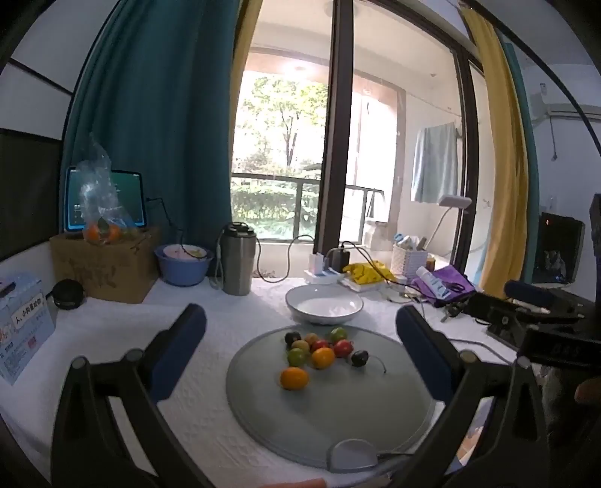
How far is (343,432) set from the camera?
0.196 m

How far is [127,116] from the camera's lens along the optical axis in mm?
445

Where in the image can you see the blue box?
(23, 330)

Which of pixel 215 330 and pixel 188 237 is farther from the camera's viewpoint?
pixel 188 237

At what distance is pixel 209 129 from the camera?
49.6 cm

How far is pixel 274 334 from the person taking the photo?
400 mm

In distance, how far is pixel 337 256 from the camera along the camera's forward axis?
0.712 meters

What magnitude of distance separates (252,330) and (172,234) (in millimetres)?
422

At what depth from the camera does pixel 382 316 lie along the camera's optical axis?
49.4 centimetres

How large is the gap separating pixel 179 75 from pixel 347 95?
561mm

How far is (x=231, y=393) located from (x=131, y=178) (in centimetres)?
59.6

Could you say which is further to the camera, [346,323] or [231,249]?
[231,249]

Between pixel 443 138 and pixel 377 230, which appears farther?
pixel 377 230

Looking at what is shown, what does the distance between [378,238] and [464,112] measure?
1684 millimetres

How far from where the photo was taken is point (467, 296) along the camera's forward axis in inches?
20.60

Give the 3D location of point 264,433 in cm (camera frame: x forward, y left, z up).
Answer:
(19.0, 3.8, -21.5)

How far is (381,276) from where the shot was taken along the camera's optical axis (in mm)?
649

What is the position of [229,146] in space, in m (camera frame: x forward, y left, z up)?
(0.524, 0.173, 0.240)
